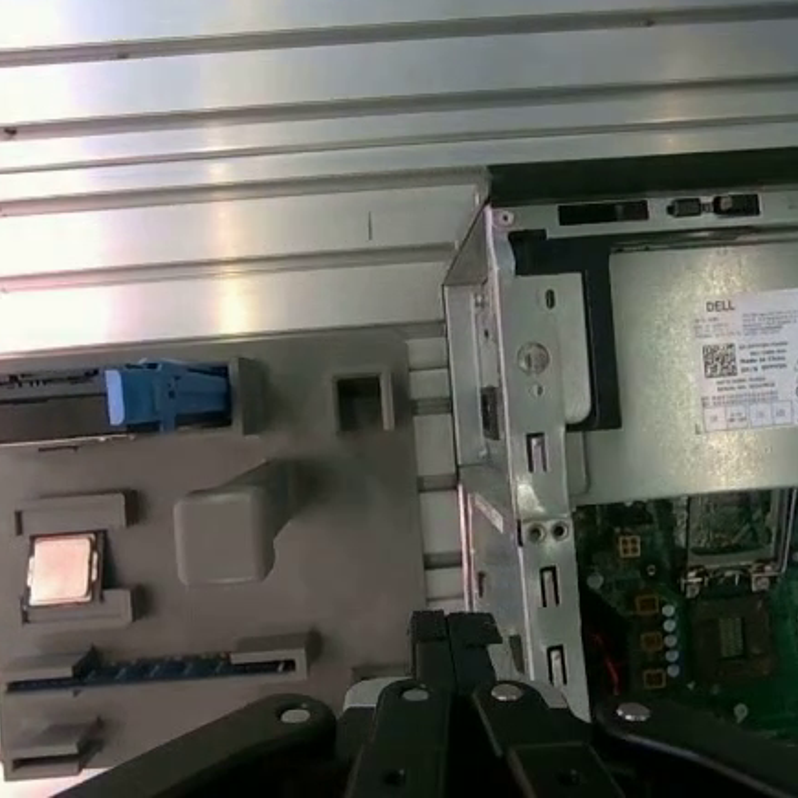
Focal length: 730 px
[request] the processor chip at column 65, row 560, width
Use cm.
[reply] 3.4
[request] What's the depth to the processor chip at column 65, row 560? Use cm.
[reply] 35.5
